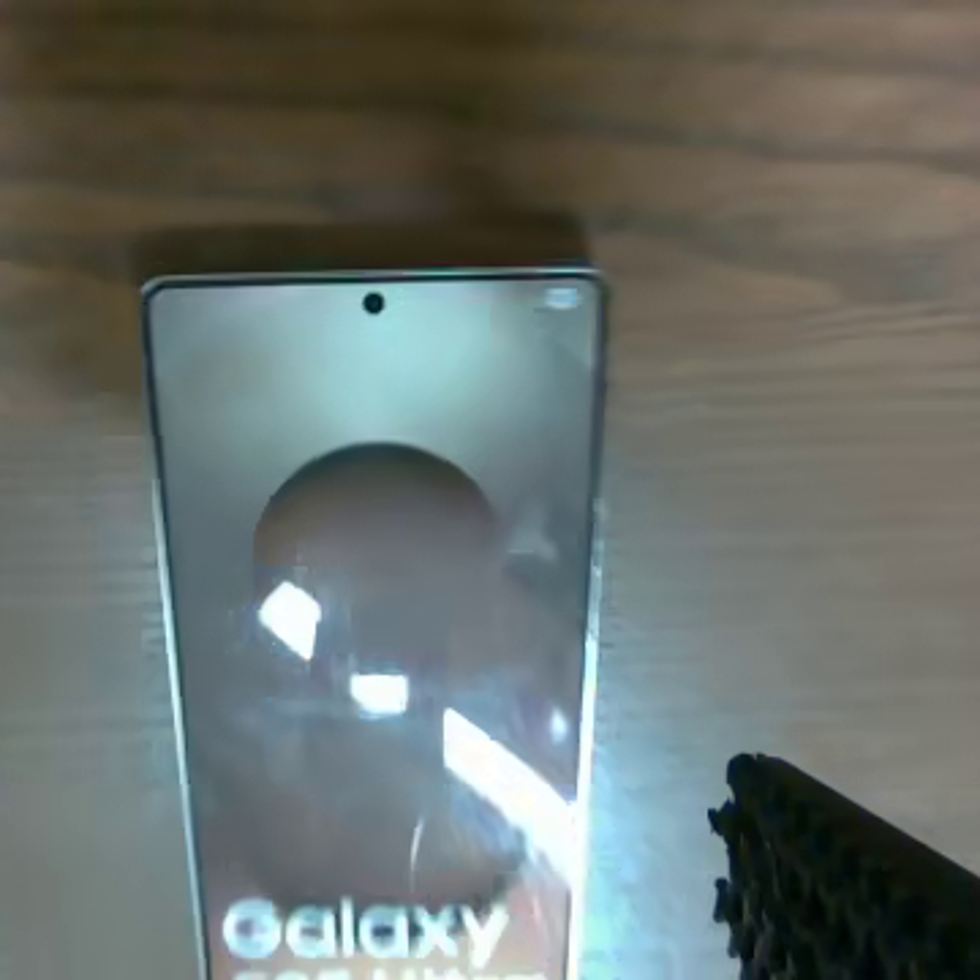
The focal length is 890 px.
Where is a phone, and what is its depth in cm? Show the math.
Location: (374, 398)
Edge pixels: (170, 624), (594, 624)
Apparent size = 594 - 170 = 424 px
Real size ≈ 7.7 cm
Distance = focal length · real size / apparent size = 890 · 7.7 / 424 = 16.2 cm
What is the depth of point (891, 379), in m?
0.159
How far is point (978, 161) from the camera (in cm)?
14.9
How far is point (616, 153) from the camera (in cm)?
14.7
